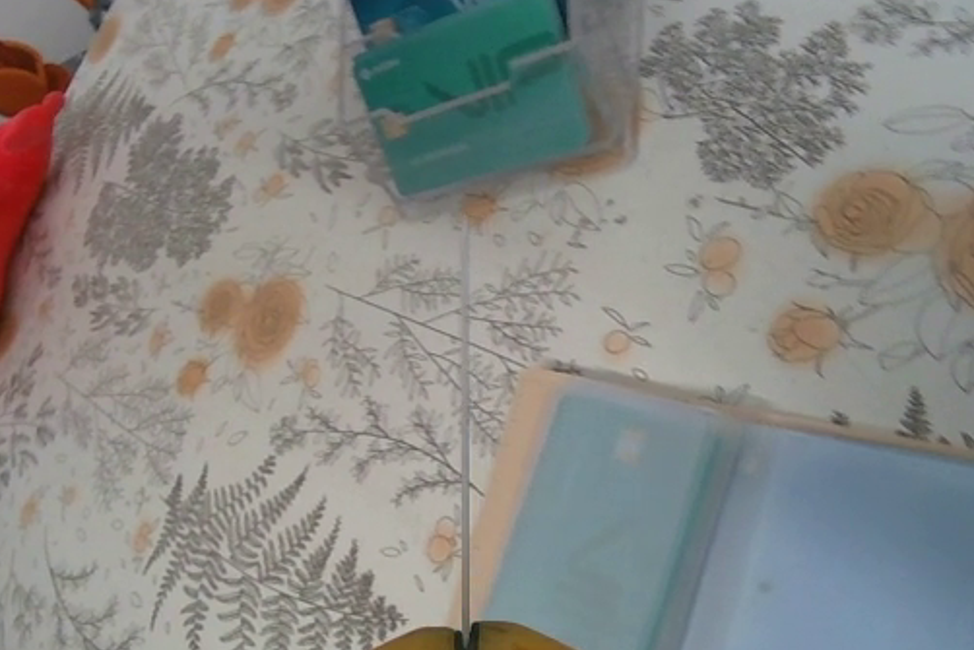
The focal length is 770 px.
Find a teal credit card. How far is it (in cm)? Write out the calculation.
Location: (472, 97)
Opposite edges: (448, 18), (504, 169)
Span in the image = √((504 − 448)² + (169 − 18)²) = 161 px
Physical span ≈ 5.7 cm
Distance = focal length × physical span / span in the image = 770 × 5.7 / 161 = 27.3 cm
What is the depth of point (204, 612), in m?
0.329
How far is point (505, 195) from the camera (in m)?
0.301
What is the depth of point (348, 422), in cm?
31.4
